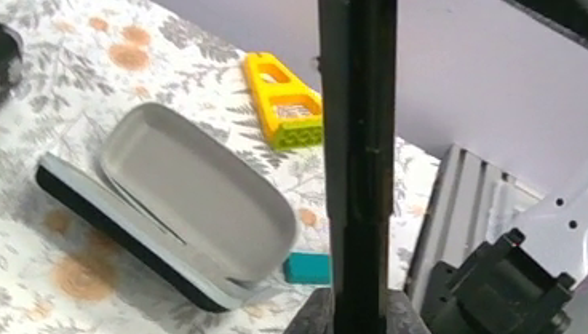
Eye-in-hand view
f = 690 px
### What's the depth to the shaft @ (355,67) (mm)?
approximately 86 millimeters

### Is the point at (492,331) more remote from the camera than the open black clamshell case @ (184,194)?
nope

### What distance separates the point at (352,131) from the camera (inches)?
approximately 3.5 inches

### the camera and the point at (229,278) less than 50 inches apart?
yep

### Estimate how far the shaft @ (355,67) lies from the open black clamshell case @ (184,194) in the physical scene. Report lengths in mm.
approximately 518 millimeters

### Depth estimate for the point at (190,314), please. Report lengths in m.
approximately 0.532 meters

